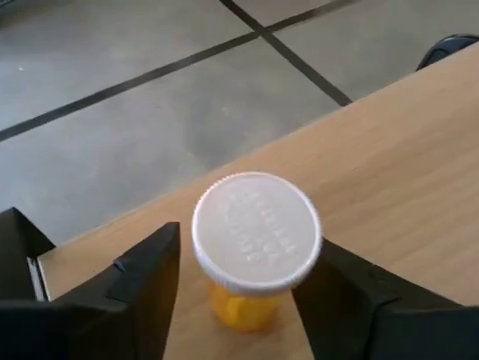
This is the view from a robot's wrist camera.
In the real world, how wide is the white cap in centimeters? Round it. Write numbers in words.

Three centimetres.

Checking: how far is the white cap from my camera right now in centimeters? Round it. Write numbers in words.

Seven centimetres.

